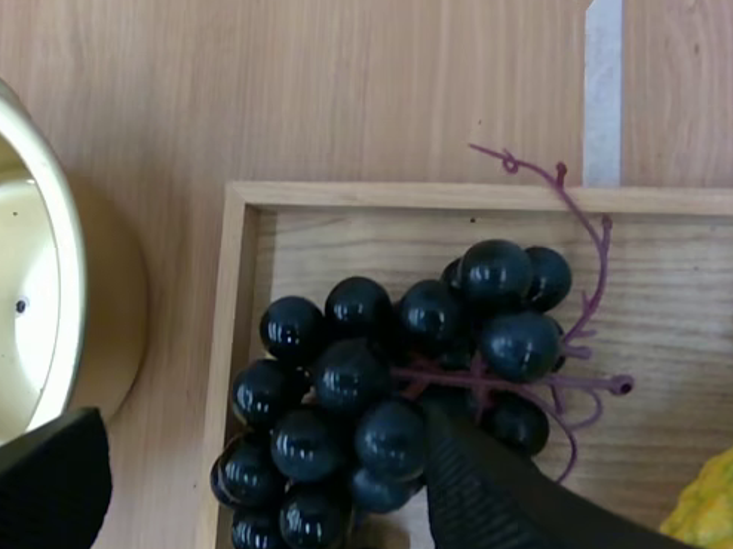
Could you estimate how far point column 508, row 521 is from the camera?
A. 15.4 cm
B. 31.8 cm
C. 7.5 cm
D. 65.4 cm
C
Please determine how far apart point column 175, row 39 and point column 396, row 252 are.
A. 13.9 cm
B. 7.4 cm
A
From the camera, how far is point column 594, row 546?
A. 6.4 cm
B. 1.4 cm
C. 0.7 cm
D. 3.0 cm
A
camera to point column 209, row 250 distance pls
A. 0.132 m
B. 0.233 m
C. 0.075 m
B
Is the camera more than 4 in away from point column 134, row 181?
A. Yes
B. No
A
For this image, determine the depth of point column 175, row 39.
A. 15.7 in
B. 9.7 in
B
